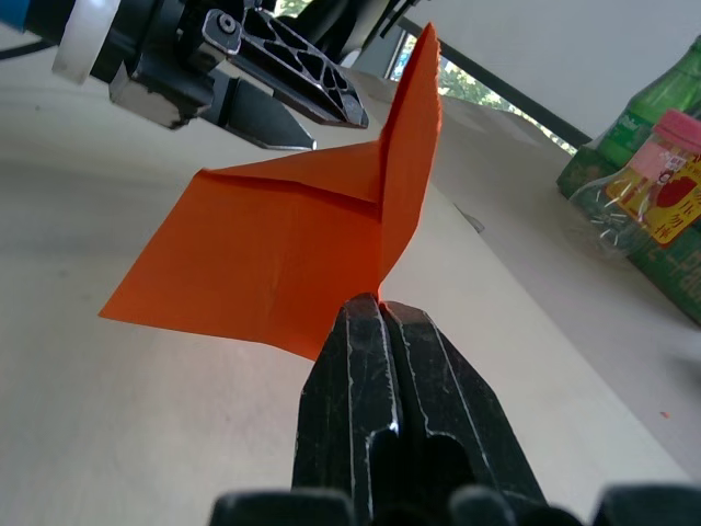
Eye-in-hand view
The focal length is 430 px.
1. Camera-to-pixel (596, 416) range? (Unit: centimetres)
21.0 centimeters.
2. Camera-to-pixel (411, 358) range? (Unit: centimetres)
6.8 centimeters.
3. Camera-to-pixel (238, 36) range? (Unit: centimetres)
15.4 centimeters.
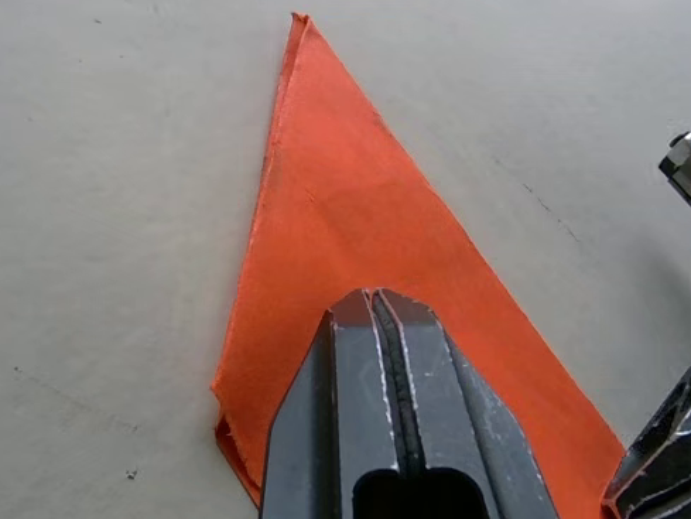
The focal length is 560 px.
4. Camera-to-dart at (344, 207) range? (Unit: centimetres)
11.1 centimeters.
5. Camera-to-pixel (199, 31) range? (Unit: centimetres)
12.8 centimeters.
6. Camera-to-pixel (428, 130) range? (Unit: centimetres)
14.3 centimeters.
